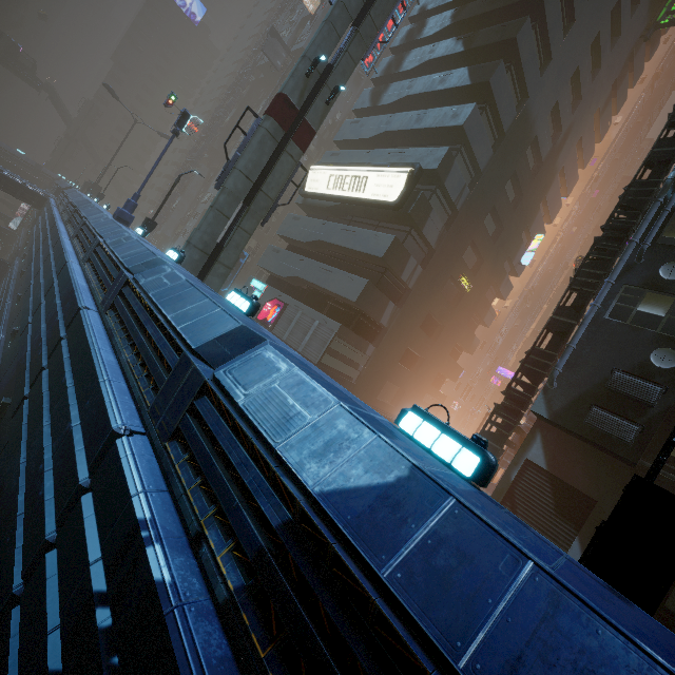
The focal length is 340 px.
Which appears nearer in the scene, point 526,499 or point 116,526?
point 116,526

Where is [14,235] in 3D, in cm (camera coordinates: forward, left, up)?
(4422, 4235, 1333)

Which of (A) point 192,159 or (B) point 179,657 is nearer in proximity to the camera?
(B) point 179,657

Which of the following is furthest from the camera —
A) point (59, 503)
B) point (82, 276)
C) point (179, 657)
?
point (82, 276)

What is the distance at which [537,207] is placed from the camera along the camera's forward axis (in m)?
28.8

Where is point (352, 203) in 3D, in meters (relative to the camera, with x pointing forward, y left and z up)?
(22.67, -1.03, 9.03)

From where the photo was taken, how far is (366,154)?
24203 mm

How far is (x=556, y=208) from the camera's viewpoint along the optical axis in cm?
3114

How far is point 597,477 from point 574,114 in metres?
29.2

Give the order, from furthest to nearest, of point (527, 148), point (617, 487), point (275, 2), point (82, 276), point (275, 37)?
point (275, 2) → point (275, 37) → point (527, 148) → point (82, 276) → point (617, 487)

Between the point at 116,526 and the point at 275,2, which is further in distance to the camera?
the point at 275,2

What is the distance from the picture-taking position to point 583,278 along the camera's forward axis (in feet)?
44.7

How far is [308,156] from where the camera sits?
44906 mm

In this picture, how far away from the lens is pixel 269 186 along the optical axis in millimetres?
14742

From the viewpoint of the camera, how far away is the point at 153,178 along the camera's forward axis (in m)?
73.3

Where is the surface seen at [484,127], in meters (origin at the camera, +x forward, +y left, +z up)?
(21.52, -9.38, 13.41)

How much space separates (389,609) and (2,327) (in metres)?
24.6

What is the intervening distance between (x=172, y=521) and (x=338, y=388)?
262 centimetres

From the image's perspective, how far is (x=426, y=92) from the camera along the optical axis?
22.8 meters

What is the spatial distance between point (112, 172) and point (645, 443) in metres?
96.7

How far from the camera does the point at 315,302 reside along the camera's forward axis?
2358 centimetres

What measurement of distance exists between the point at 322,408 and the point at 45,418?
278 inches

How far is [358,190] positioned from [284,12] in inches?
1876
